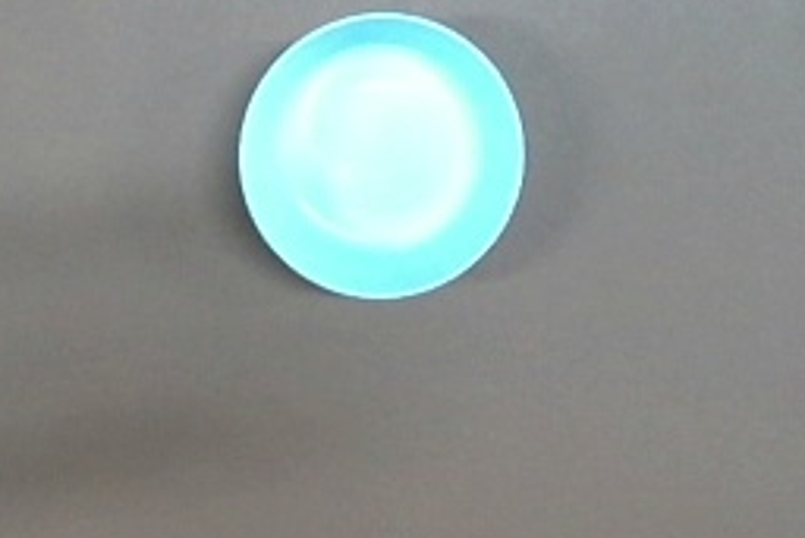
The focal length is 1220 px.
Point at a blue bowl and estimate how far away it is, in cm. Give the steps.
Pixel: (378, 127)
Edges: (240, 155), (523, 155)
Size in pixels = 523 - 240 = 283 px
Physical size ≈ 12.5 cm
Distance from the camera = focal length * physical size / size in pixels = 1220 * 12.5 / 283 = 53.9 cm
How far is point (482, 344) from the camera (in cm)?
57.6
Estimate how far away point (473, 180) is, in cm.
54.5
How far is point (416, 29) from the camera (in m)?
0.520
